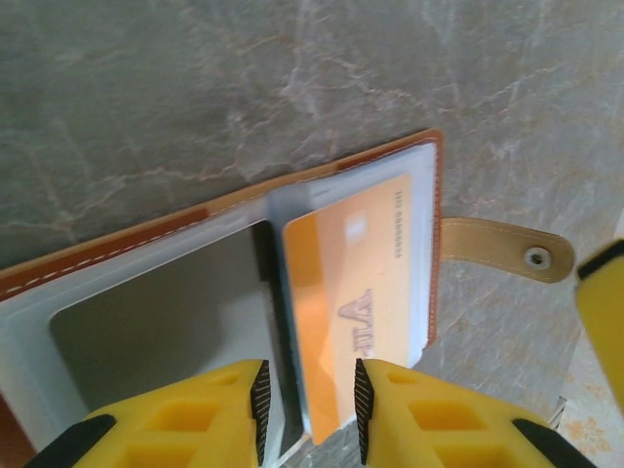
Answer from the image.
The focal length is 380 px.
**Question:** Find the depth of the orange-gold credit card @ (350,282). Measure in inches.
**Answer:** 4.8 in

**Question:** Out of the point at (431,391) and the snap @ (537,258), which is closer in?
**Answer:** The point at (431,391)

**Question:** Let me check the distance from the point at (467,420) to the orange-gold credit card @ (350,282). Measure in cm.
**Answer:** 5.9 cm

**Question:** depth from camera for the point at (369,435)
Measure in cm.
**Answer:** 8.0 cm

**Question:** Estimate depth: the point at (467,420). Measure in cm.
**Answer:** 6.7 cm

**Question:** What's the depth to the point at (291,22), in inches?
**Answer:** 3.8 in

